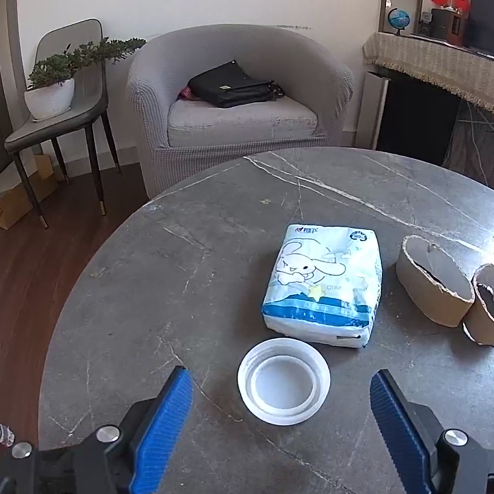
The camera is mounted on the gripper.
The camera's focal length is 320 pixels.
If a box is put right beside the blue-and-white tissue pack on its left-hand side in the picture, is it horizontally closer to the potted plant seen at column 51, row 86 than the blue-and-white tissue pack is?
Yes.
Reading this photo right to left, which comes first, the white plastic lid or the potted plant?
The white plastic lid.
Does dragging the blue-and-white tissue pack rightward take it away from the middle of the image?
Yes.
Would it be correct to say the blue-and-white tissue pack sits farther from the lens than the potted plant?
No.
